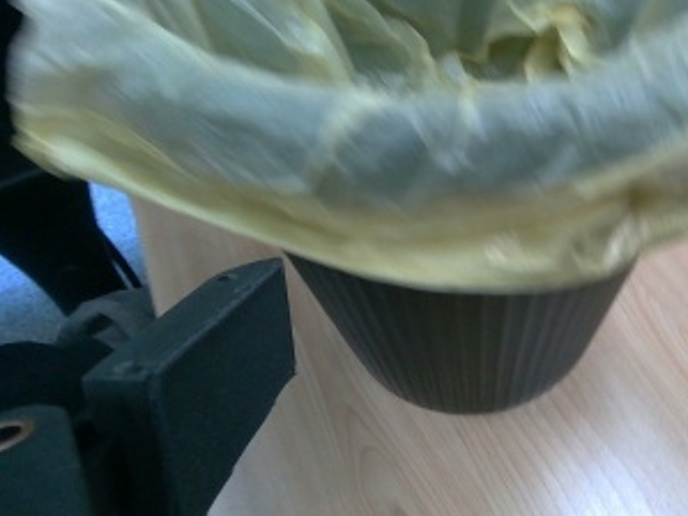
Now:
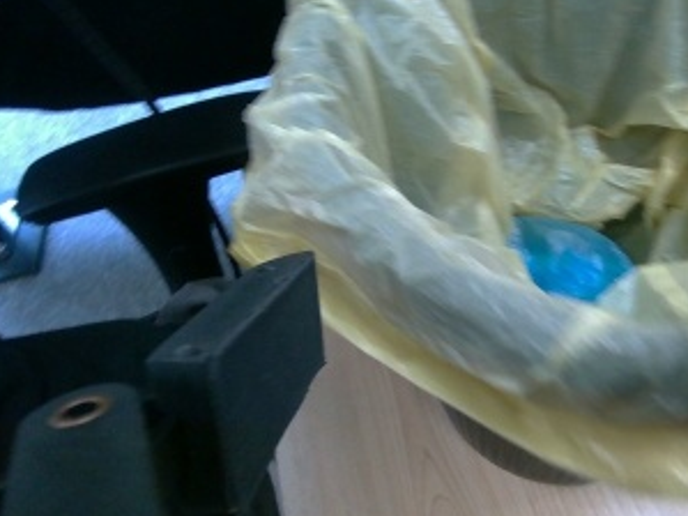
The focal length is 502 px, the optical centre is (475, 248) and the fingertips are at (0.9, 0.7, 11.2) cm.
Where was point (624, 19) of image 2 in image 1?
out of view
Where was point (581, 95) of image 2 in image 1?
[438, 19]
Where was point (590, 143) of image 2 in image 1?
[457, 68]
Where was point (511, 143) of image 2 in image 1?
[379, 77]
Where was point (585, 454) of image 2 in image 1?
[407, 266]
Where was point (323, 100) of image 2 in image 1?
out of view
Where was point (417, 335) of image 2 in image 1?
[209, 167]
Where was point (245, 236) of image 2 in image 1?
[33, 127]
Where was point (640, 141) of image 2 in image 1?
[507, 61]
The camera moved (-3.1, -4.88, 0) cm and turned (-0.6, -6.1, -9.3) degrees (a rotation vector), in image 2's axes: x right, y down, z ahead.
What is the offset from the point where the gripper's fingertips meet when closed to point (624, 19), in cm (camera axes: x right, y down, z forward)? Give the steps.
Match in image 1: out of view, so can't triangulate
Depth ≈ 26.7 cm
Right of the camera = (x - centre x) · depth / focal length = (624 - 475) · 26.7 / 502 = 7.9 cm
Down from the camera = (y - centre y) · depth / focal length = (19 - 248) · 26.7 / 502 = -12.2 cm
From the fingertips = (right, down, depth) - fingertips = (7.9, -12.2, 26.7) - (0.9, 0.7, 11.2) = (7.0, -12.9, 15.5) cm
Between the fingers? no
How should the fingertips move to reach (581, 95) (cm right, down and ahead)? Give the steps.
Match in image 1: (438, 19)
Lens distortion: small
Corrected for the turn = (438, 19) rotated by (0.6, 6.1, 9.3) degrees = (529, 14)
Disparity in y = 14 - 95 = -81 px
Pixels from centre = 14 - 248 = -234 px
Depth = (focal length · move down - pixels from centre · move ahead) / disparity = (502 · (-4.88) - (-234) · 0) / (-81) = (-2449.76 - 0) / (-81) = -2449.76 / (-81) = 30.2 cm
Right of the camera = (x - centre x) · depth / focal length = (581 - 475) · 30.2 / 502 = 6.4 cm
Down from the camera = (y - centre y) · depth / focal length = (95 - 248) · 30.2 / 502 = -9.2 cm
From the fingertips = (right, down, depth) - fingertips = (6.4, -9.2, 30.2) - (0.9, 0.7, 11.2) = (5.5, -9.9, 19.0) cm
Between the fingers? no
